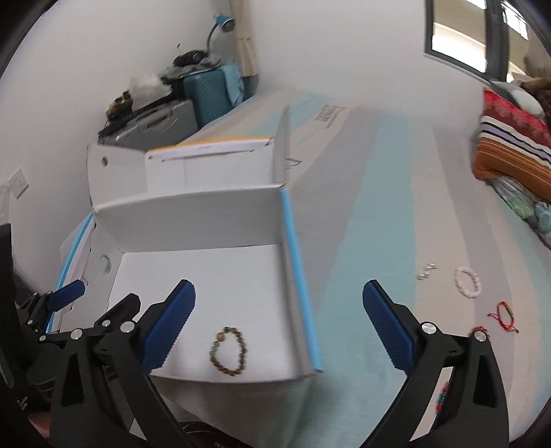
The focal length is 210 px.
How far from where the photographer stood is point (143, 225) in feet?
0.973

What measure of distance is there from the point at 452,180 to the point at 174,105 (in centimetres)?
113.5

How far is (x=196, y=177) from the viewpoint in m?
0.476

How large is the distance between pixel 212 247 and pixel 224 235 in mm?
38

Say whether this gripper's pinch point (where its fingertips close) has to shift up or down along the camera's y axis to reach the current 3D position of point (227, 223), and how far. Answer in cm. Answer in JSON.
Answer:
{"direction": "up", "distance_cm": 4.0}

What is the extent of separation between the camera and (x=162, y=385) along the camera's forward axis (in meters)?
0.193

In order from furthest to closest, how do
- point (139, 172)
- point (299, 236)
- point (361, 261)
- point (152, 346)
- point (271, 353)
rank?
point (139, 172), point (299, 236), point (361, 261), point (271, 353), point (152, 346)

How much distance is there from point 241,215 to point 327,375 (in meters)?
0.250

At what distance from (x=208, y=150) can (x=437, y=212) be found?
0.587m

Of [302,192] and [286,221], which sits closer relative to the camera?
[286,221]

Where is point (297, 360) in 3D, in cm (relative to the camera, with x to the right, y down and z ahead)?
(2.0, 16.8, 22.7)

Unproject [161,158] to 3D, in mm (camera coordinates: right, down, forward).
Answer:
(-300, -168, 453)

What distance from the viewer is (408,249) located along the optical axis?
34.6cm

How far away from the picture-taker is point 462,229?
38.5cm

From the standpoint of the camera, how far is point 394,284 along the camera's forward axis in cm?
29.7

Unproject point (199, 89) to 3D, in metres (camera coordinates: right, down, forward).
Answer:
(-0.381, -0.635, 0.789)

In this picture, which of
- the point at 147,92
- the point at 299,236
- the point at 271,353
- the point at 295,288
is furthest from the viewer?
the point at 147,92

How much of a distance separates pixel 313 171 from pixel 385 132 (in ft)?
1.587

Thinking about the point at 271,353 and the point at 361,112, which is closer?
the point at 271,353

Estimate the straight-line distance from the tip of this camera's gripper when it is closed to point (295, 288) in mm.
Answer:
67

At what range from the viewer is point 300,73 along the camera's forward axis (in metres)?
0.972

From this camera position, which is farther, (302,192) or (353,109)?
(353,109)

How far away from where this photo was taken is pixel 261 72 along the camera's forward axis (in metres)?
1.038

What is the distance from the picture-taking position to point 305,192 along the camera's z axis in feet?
1.544

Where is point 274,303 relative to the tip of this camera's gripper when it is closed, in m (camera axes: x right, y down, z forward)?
(-0.010, 0.072, 0.155)

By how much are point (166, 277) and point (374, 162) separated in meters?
0.620

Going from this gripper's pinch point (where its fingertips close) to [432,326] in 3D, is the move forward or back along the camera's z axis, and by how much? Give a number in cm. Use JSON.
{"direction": "back", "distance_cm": 6.8}
